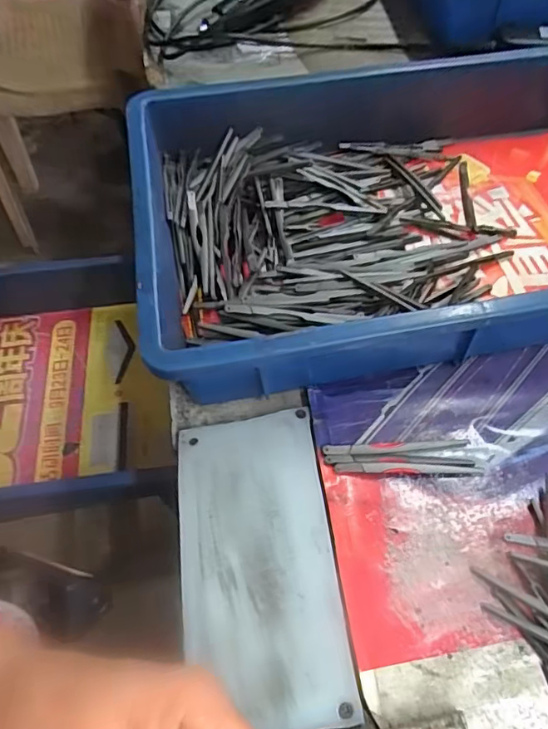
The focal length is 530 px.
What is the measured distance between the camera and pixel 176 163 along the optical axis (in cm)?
50.9

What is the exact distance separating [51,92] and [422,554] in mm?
1138

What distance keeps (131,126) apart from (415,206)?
241 mm

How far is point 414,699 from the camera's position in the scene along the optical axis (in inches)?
10.76

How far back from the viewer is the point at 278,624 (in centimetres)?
30.0

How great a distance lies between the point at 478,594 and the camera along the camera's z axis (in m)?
0.300

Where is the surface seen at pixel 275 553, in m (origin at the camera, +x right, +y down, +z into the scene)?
(0.002, 0.119, 0.323)

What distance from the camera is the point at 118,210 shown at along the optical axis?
1627mm

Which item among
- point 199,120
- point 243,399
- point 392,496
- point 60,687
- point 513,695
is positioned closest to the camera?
point 60,687

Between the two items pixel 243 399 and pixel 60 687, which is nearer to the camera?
pixel 60 687

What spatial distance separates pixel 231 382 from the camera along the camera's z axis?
1.310 ft

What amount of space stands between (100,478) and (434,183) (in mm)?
408

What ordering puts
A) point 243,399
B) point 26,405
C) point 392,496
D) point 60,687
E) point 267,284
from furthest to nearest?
point 26,405, point 267,284, point 243,399, point 392,496, point 60,687

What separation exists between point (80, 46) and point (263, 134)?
0.970 m

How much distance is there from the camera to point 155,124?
500mm

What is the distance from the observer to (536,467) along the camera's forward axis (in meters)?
0.342

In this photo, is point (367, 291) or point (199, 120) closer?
point (367, 291)

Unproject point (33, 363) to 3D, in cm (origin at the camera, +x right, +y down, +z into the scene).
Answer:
(-27.5, 0.3, 66.1)

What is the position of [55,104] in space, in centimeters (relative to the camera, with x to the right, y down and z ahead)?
(-41.1, -49.4, 114.4)

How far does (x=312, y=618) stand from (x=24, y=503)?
1.031 feet

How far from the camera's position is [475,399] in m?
0.373

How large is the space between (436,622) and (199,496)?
0.553 ft
